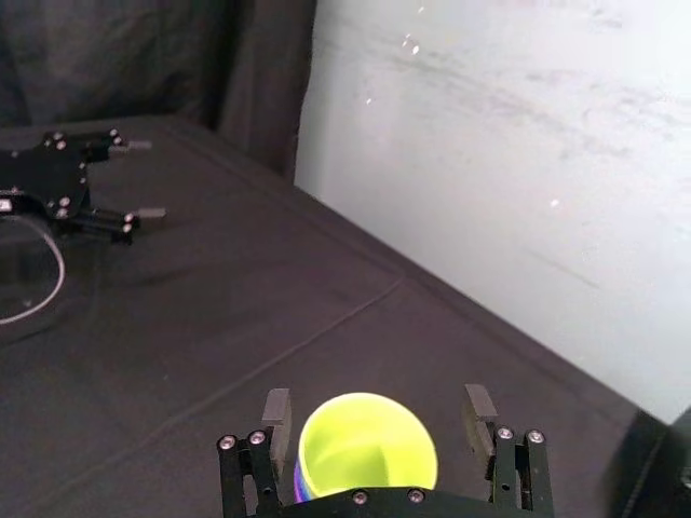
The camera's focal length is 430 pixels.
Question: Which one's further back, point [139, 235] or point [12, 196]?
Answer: Point [139, 235].

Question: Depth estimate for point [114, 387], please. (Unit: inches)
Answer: It's 12.5 inches away.

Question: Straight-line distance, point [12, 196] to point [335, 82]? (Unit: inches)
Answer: Close to 27.3 inches.

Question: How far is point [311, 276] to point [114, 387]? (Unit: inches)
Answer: About 8.4 inches, straight-line.

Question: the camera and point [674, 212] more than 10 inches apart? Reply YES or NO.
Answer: YES

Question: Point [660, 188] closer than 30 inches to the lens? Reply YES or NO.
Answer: YES

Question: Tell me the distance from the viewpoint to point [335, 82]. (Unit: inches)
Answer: Approximately 34.2 inches.

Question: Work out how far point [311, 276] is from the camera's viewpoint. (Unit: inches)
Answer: Point [311, 276] sits about 18.2 inches away.

